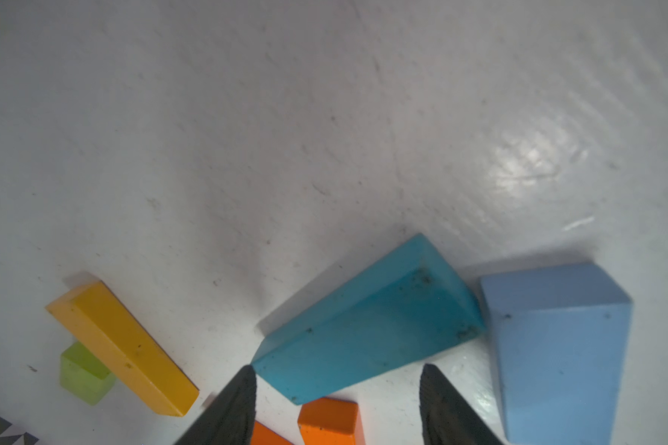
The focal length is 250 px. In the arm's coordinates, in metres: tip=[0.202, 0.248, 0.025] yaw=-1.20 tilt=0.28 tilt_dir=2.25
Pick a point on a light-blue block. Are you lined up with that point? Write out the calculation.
Light-blue block: at (560, 345)
Spot straight below the gripper: (335, 363)
Error right in the picture: about 0.060 m
Error up in the picture: about 0.033 m
Picture right, in the arm's axes = (cos(yaw), sin(yaw)) = (cos(-1.20), sin(-1.20)) = (0.362, -0.932)
Picture up, in the arm's axes = (-sin(yaw), cos(yaw)) = (0.932, 0.362)
Move = error right * picture right + error up * picture up = 0.060 * (0.362, -0.932) + 0.033 * (0.932, 0.362) = (0.052, -0.044) m
New position = tip + move = (0.202, 0.248) + (0.052, -0.044) = (0.254, 0.204) m
Length of the move = sqrt(0.052^2 + (-0.044)^2) = 0.068 m
Lined up (within 0.02 m)? 0.068 >= 0.02, so no
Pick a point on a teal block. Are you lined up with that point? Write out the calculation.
Teal block: at (369, 318)
Spot straight below the gripper: (335, 363)
Error right in the picture: about 0.010 m
Error up in the picture: about 0.026 m
Picture right, in the arm's axes = (cos(yaw), sin(yaw)) = (cos(-1.20), sin(-1.20)) = (0.362, -0.932)
Picture up, in the arm's axes = (-sin(yaw), cos(yaw)) = (0.932, 0.362)
Move = error right * picture right + error up * picture up = 0.010 * (0.362, -0.932) + 0.026 * (0.932, 0.362) = (0.028, 0.000) m
New position = tip + move = (0.202, 0.248) + (0.028, 0.000) = (0.230, 0.248) m
Length of the move = sqrt(0.028^2 + 0.000^2) = 0.028 m
Lined up (within 0.02 m)? 0.028 >= 0.02, so no
